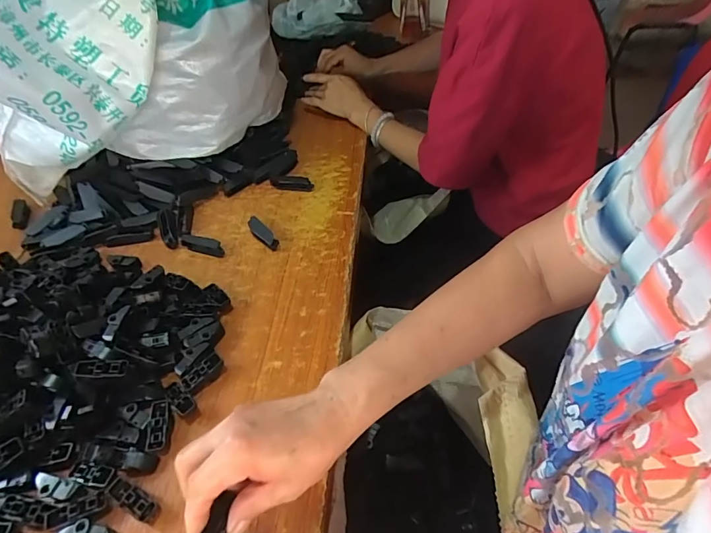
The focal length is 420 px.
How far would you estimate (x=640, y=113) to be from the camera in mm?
1771

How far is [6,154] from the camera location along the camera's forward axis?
1.986 ft

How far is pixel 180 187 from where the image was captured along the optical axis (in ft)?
2.193

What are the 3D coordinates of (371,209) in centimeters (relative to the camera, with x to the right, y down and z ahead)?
(3.3, -11.8, 87.4)

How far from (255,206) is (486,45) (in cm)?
38.7

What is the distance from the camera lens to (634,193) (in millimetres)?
268

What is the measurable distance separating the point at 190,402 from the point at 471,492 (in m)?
0.348

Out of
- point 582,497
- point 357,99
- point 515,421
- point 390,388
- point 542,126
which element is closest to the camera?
point 582,497

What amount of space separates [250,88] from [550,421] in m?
0.600

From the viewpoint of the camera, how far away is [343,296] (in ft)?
1.719

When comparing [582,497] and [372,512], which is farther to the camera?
[372,512]

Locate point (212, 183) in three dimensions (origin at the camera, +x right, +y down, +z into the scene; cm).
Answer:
(-23.0, -13.4, 67.8)

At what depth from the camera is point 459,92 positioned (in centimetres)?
55.0

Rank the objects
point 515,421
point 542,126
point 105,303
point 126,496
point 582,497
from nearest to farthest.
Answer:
point 582,497
point 126,496
point 515,421
point 105,303
point 542,126

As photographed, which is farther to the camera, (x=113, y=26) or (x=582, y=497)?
(x=113, y=26)

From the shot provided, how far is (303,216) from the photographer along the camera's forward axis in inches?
24.86

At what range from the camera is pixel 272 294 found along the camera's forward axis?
1.763 feet

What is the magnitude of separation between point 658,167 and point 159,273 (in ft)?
1.692

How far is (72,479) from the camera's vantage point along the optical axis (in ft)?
1.266

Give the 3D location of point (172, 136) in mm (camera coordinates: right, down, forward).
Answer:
(-282, -201, 652)

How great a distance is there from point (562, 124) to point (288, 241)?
435 mm

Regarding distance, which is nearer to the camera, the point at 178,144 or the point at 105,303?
the point at 105,303

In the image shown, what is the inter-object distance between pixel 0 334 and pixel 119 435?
0.564ft
